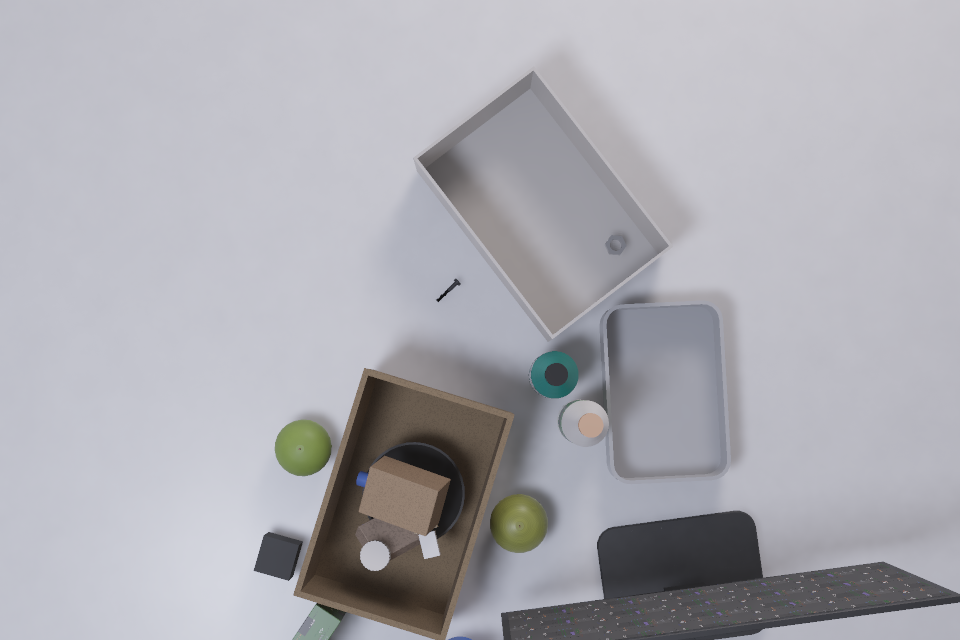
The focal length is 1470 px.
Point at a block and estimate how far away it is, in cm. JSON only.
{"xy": [429, 545], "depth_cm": 192.1}
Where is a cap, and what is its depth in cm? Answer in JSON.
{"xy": [375, 555], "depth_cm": 189.9}
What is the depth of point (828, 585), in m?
1.784
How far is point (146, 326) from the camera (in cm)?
203.3
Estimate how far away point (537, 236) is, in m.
2.037
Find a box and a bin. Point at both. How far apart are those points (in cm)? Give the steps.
Box: pixel (404, 495), depth ~ 186.0 cm
Bin: pixel (665, 392), depth ~ 202.7 cm
Offset in the image plane ~ 37.3 cm
Depth offset = 202.7 - 186.0 = 16.7 cm
Distance = sqrt(offset in the image plane**2 + depth offset**2) = sqrt(37.3**2 + 16.7**2) = 40.9 cm
